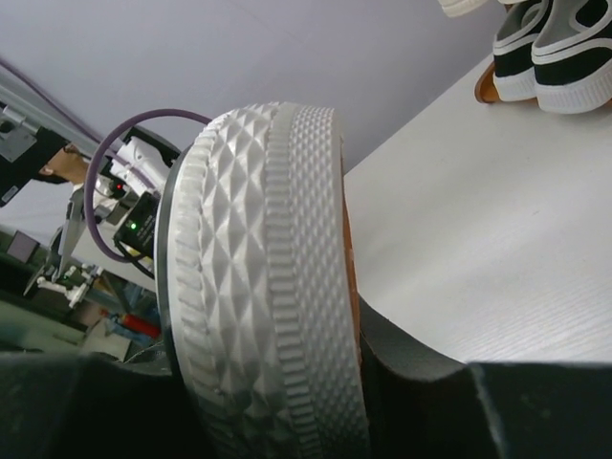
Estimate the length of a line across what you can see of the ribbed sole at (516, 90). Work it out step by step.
Real size ~ 3.0 cm
Opposite edges: (513, 76), (519, 99)
Size in the image = sqrt((519 - 513)**2 + (99 - 76)**2) = 24 px
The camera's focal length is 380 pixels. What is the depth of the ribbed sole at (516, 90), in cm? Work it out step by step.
Distance from the camera = focal length * real size / size in the image = 380 * 3.0 / 24 = 47.5 cm
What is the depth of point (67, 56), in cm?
70.4
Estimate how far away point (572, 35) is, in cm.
36.6
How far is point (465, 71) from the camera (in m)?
0.708
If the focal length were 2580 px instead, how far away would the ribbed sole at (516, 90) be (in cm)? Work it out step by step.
Distance from the camera = focal length * real size / size in the image = 2580 * 3.0 / 24 = 322.5 cm
